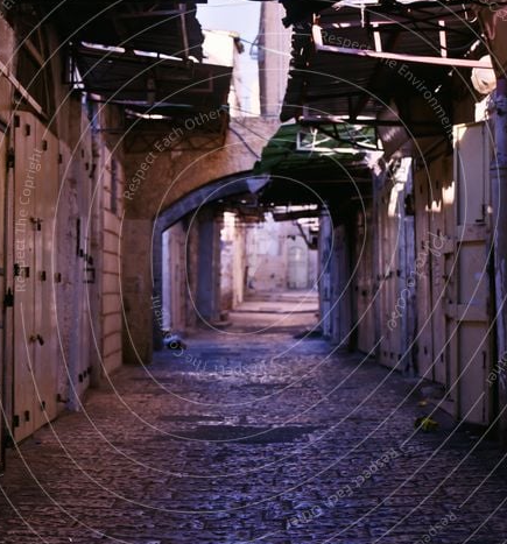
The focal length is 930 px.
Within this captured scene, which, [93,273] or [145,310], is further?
[145,310]

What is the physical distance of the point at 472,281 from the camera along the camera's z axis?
360 inches

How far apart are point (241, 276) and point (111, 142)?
34.5 m

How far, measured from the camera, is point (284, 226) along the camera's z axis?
6343 centimetres

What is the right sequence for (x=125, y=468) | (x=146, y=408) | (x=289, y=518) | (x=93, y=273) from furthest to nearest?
(x=93, y=273) > (x=146, y=408) > (x=125, y=468) > (x=289, y=518)

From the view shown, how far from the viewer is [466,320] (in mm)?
9349

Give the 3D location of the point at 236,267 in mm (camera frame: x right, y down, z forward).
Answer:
(-819, -217, 43855)

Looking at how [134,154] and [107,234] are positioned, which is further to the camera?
[134,154]

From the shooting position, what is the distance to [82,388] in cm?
1248

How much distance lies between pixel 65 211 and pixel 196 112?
19.0 ft

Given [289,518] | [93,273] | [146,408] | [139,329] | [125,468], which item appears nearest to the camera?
[289,518]

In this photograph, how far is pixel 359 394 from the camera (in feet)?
42.4

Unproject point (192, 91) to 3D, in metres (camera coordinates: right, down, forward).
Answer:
(-0.96, -2.86, 14.83)

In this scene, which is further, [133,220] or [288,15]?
[133,220]

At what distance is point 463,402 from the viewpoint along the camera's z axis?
9589mm

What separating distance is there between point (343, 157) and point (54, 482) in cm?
1153

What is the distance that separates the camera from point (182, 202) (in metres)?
19.7

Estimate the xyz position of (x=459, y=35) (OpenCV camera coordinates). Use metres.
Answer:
(2.19, -2.51, 9.91)

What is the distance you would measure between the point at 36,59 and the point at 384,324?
9.37 metres

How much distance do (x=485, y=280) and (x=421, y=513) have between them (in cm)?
324

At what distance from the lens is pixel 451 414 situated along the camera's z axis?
33.9ft

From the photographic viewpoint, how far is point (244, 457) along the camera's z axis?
8280 millimetres

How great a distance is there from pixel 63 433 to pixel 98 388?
4.28m
